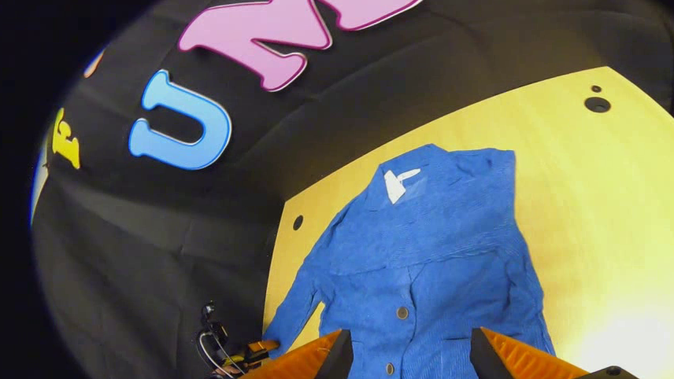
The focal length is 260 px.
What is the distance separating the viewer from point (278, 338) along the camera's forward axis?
587mm

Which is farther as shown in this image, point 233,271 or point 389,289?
point 233,271

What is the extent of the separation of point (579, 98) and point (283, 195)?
36.42 inches

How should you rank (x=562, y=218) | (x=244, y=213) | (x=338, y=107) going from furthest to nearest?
(x=244, y=213) → (x=338, y=107) → (x=562, y=218)

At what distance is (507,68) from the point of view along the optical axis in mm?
376

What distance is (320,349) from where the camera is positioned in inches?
4.20

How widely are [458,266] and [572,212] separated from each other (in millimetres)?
197

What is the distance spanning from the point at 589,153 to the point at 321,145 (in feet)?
1.97

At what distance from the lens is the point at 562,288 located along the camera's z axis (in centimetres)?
19.2

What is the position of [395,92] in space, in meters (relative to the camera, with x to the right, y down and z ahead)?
(0.111, -0.239, 0.492)

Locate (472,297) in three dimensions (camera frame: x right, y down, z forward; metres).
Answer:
(0.180, 0.165, 0.276)

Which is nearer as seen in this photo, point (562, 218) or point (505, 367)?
point (505, 367)

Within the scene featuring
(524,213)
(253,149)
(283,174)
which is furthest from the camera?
(283,174)

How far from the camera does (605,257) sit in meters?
0.16

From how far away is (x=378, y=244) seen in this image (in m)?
0.47

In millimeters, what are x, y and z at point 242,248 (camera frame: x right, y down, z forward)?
(-440, 283, 1066)

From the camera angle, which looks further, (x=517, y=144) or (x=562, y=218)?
(x=517, y=144)

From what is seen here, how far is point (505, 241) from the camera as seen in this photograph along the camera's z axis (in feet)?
0.92

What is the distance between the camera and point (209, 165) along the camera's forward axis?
0.69 m

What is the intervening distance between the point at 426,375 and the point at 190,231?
3.196 feet

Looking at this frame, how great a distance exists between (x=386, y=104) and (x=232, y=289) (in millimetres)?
1151

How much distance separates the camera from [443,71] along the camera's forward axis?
424 millimetres

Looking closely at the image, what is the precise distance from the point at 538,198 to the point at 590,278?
15.9 centimetres
